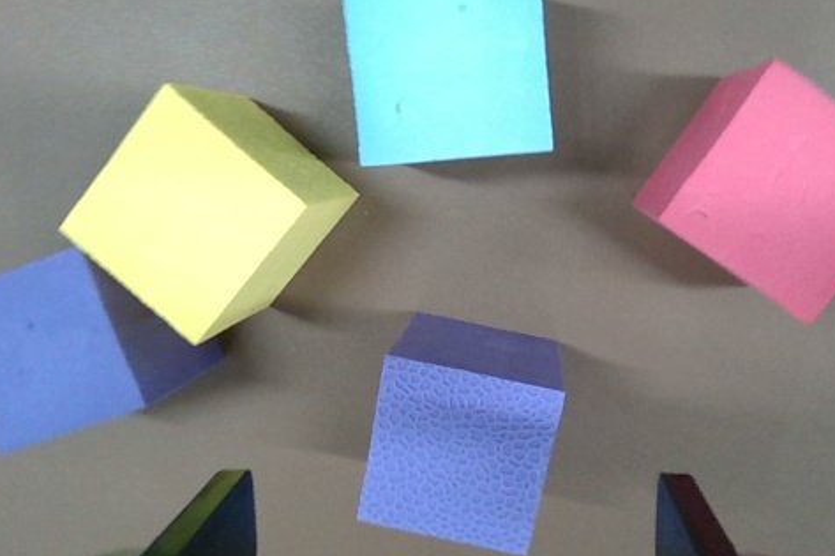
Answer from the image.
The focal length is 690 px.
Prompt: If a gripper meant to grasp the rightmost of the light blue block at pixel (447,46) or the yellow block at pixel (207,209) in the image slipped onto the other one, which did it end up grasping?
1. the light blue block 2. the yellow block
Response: 2.

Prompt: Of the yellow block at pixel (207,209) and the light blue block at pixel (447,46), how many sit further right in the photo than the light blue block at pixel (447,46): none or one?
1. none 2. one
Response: 1.

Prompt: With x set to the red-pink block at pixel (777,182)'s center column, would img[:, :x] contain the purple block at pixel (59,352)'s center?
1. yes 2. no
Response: 1.

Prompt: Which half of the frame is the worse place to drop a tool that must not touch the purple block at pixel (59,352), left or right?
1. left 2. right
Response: 1.

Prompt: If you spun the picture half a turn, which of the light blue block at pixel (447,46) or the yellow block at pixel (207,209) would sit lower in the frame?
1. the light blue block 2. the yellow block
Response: 1.

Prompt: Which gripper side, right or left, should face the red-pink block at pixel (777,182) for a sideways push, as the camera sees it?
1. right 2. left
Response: 1.

